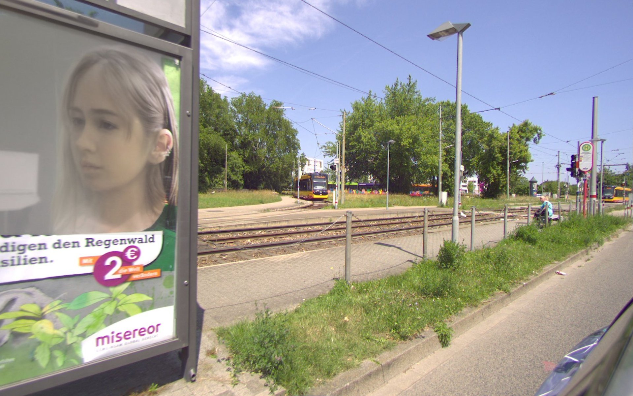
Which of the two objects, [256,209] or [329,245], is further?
[256,209]

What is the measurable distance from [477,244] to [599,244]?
471cm

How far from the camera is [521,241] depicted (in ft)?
25.9

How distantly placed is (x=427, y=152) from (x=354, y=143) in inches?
488

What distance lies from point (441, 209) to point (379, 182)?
124 ft

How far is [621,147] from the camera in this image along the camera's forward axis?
1289 inches

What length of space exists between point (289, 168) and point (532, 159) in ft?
156

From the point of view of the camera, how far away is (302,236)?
10.6m

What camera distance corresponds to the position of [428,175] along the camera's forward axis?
58.9 m

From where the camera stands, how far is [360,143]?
56.6m

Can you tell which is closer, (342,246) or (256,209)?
(342,246)

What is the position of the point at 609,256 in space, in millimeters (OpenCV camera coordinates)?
(7234, 1461, 7958)

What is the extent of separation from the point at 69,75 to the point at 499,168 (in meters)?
60.9

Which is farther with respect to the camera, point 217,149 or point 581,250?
point 217,149

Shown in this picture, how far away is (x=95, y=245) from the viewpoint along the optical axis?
8.23 meters

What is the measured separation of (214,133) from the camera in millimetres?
72354

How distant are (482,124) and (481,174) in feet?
41.0

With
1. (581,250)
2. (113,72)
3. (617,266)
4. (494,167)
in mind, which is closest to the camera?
(113,72)

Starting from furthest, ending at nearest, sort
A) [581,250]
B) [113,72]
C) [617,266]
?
[581,250]
[617,266]
[113,72]

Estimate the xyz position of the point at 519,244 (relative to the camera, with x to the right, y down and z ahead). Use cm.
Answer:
(478, 112, 755)

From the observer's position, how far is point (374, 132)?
5657 cm

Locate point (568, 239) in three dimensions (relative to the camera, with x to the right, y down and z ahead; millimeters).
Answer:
(6483, 1107, 8283)

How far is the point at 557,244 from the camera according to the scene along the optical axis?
7849 mm
